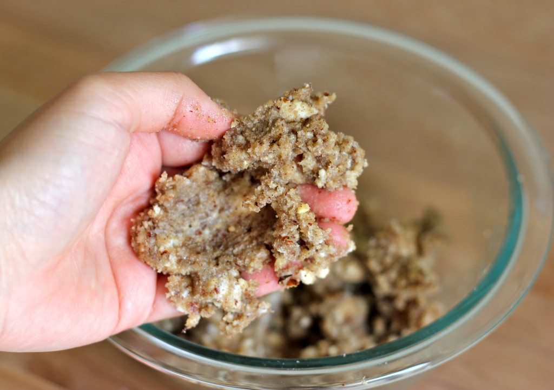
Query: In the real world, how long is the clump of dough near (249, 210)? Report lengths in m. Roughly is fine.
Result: Approx. 0.08 m
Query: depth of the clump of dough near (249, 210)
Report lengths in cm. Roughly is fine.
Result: Approx. 24 cm
